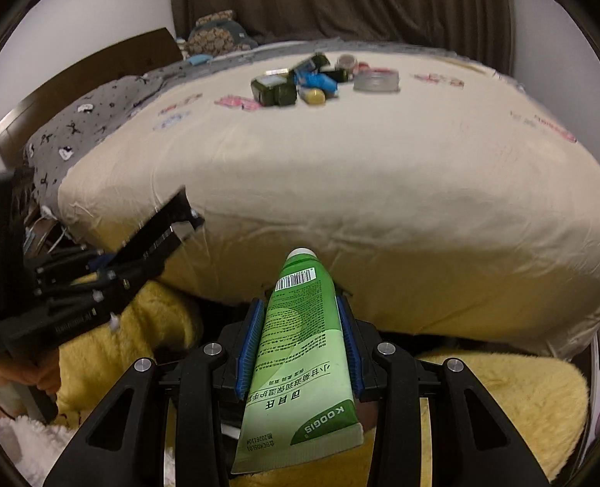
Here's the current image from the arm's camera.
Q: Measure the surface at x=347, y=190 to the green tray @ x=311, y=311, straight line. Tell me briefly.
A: I'd need a view that shows the green tray, and this one doesn't.
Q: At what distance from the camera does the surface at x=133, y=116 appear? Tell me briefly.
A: The depth of the surface at x=133, y=116 is 22.5 in.
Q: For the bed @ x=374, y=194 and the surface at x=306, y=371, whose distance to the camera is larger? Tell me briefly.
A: Of the bed @ x=374, y=194 and the surface at x=306, y=371, the camera is farther from the bed @ x=374, y=194.
